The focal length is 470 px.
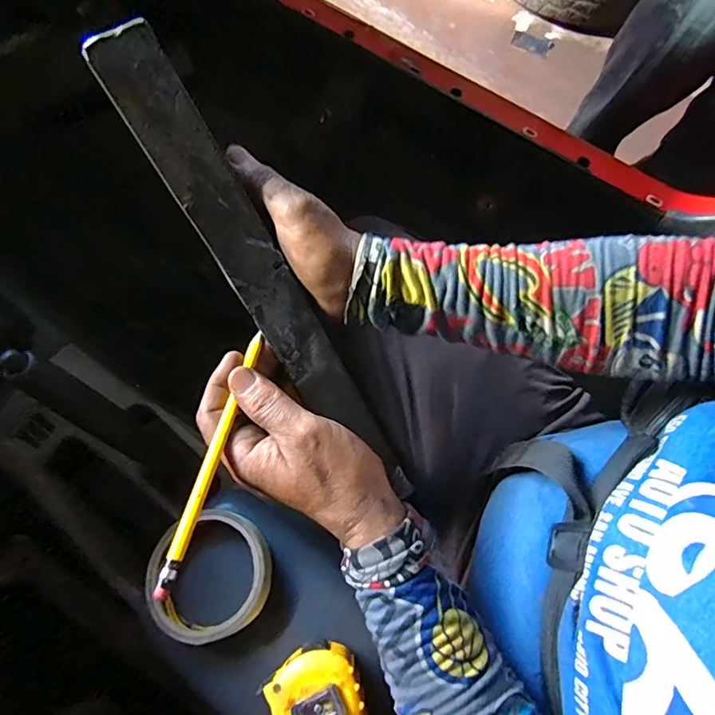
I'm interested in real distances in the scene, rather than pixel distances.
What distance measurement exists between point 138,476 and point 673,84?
97.0 centimetres

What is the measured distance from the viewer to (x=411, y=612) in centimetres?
26.0

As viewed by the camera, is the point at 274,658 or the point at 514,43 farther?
the point at 514,43

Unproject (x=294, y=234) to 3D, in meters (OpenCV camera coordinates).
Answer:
(-0.039, -0.076, 0.290)

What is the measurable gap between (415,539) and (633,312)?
18.2 cm

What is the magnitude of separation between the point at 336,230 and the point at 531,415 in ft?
0.855

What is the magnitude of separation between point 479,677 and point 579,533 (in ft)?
0.325

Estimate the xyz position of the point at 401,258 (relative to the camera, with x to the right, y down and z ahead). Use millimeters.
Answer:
(28, -63, 299)

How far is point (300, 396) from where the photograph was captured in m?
0.336

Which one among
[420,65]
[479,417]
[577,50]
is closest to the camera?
[479,417]

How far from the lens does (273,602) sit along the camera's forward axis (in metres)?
0.354

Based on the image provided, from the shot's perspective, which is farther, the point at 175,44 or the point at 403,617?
the point at 175,44

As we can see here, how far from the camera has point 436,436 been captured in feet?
1.396

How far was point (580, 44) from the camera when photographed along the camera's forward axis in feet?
4.732

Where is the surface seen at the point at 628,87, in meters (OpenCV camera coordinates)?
(0.462, -0.461, 0.803)

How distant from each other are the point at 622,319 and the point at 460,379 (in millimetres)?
183

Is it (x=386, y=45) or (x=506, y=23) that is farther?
(x=506, y=23)

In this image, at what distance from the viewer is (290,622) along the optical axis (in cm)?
35.1

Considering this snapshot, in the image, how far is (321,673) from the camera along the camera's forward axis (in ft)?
1.008

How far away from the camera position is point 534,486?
321 mm

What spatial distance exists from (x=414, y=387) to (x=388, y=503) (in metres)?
0.180

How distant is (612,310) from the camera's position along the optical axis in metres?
0.275

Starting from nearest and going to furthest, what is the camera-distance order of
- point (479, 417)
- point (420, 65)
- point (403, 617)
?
point (403, 617), point (479, 417), point (420, 65)
